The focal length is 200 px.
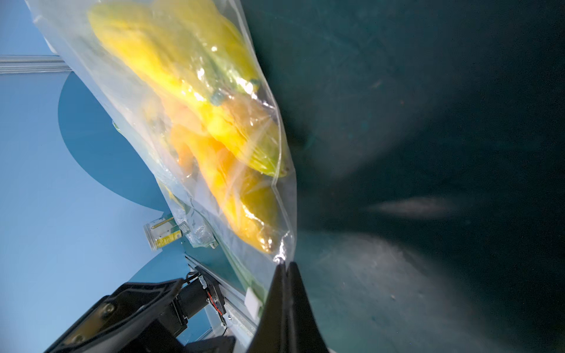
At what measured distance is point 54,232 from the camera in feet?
1.942

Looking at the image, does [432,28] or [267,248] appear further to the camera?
[267,248]

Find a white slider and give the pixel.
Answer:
(252, 301)

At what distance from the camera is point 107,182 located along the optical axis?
0.681 metres

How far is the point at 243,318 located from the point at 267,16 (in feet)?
1.302

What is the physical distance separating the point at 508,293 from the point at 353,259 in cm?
5.9

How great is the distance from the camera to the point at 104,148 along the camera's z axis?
68.9 centimetres

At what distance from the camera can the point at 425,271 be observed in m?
0.085

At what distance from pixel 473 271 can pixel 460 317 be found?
0.023 meters

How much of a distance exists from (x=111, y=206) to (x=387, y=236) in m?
0.868

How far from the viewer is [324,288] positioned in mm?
141

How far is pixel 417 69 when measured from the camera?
0.218 ft

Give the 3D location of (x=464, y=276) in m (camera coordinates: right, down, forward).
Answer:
(0.069, 0.038, 0.074)

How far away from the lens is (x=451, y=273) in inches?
3.05

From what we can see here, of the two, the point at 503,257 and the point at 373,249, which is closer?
the point at 503,257

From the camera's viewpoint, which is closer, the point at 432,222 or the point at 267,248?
the point at 432,222

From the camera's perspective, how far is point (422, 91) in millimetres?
67

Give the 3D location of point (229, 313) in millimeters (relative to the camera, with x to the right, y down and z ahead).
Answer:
(-106, 275, 406)
